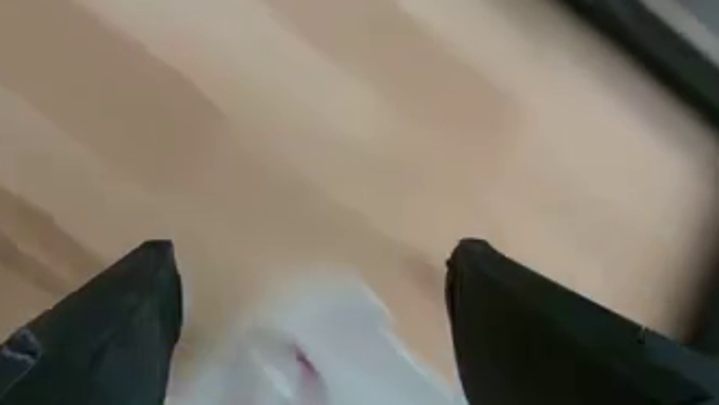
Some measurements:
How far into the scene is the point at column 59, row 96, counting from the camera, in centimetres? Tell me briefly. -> Roughly 24.7 cm.
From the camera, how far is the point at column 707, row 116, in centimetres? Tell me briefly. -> I'd estimate 37.0 cm.
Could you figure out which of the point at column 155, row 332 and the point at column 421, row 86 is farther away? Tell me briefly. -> The point at column 421, row 86, by depth.
